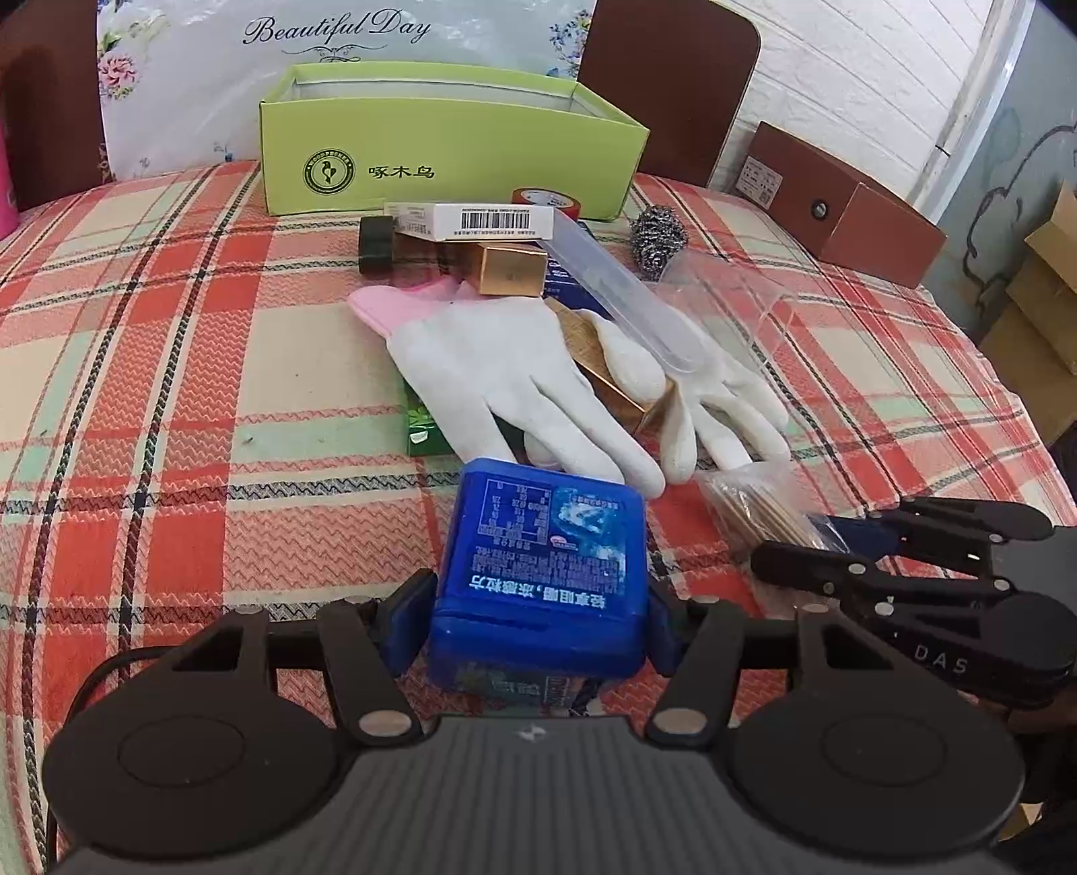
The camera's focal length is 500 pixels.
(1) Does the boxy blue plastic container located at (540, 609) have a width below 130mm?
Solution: yes
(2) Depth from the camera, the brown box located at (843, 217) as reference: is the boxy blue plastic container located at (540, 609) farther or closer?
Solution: closer
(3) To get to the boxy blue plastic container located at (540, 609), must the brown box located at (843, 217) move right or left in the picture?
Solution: left
